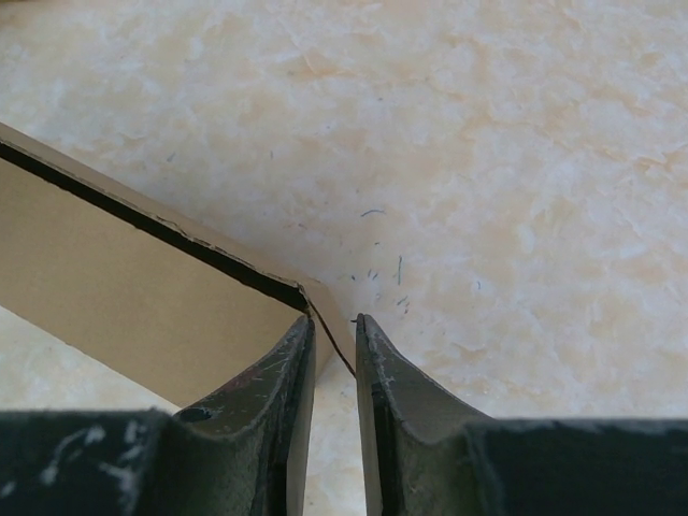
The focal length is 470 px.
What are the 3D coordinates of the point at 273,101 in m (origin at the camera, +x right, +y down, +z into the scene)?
(-0.064, -0.143, 0.426)

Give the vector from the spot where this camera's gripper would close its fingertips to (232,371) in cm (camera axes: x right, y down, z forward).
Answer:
(-4.4, 2.6, 4.6)

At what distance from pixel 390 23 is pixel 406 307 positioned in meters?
0.270

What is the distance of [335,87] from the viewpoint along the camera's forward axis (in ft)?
1.401

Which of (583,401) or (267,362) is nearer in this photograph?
(267,362)

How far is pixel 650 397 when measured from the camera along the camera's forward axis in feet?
1.176

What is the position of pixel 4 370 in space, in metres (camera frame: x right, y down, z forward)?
(-0.282, 0.093, 0.384)

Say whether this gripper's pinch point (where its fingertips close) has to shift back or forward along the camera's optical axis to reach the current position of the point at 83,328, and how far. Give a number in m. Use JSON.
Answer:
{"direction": "forward", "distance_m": 0.055}

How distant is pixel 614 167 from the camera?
0.400 m

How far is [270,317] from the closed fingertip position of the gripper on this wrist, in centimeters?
5.5

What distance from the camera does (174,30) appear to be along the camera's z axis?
447mm

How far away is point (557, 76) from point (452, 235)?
0.182 metres

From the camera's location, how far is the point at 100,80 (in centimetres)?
43.9

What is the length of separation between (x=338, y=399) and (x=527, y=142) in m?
0.274

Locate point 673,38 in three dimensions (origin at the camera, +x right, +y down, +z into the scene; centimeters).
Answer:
(30.6, -20.4, 42.5)

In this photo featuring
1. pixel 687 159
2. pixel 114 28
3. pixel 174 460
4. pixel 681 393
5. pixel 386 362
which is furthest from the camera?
pixel 114 28

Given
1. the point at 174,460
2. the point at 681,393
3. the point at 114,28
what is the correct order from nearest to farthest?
the point at 174,460
the point at 681,393
the point at 114,28

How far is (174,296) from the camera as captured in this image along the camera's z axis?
7.92 inches

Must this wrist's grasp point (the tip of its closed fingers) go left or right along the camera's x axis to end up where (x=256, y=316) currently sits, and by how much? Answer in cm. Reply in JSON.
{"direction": "left", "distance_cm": 3.4}

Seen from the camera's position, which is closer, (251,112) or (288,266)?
(288,266)

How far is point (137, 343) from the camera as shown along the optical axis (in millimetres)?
201

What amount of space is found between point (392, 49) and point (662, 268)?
30.3cm

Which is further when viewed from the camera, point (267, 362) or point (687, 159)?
point (687, 159)

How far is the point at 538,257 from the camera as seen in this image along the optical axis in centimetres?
38.6

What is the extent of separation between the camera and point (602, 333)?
370 millimetres

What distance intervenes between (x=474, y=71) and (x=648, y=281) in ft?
0.775

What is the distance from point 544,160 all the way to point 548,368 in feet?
0.582
